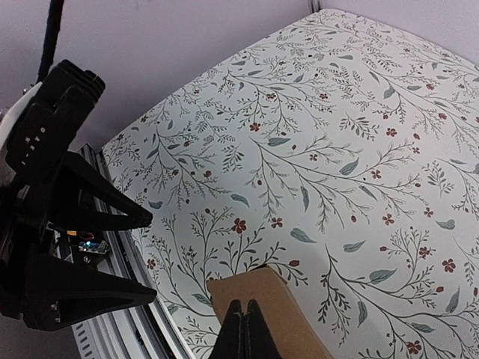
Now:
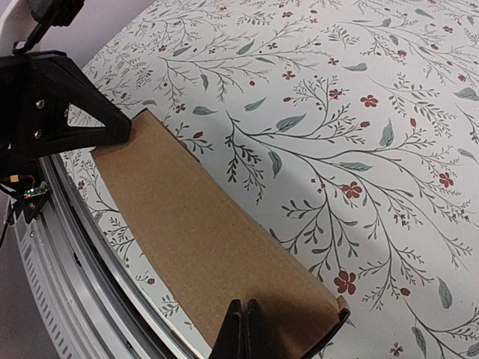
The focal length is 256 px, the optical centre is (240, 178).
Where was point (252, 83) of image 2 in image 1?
[353, 218]
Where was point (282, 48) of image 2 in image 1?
[385, 181]
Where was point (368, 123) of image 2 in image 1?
[442, 289]
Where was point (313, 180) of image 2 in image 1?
[388, 335]
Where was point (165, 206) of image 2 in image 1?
out of view
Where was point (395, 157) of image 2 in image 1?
[453, 323]
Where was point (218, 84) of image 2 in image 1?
[320, 208]
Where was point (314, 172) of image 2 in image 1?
[391, 328]
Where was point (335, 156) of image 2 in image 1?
[410, 316]
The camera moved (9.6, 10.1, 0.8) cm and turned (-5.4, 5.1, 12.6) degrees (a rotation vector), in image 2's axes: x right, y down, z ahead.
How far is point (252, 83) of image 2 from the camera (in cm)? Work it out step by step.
Same point in image 1: (353, 218)
Lens distortion: too large to triangulate
Depth ≈ 27.5 cm
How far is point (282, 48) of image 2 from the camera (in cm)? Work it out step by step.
Same point in image 1: (385, 181)
Lens distortion: too large to triangulate
Depth ≈ 28.6 cm
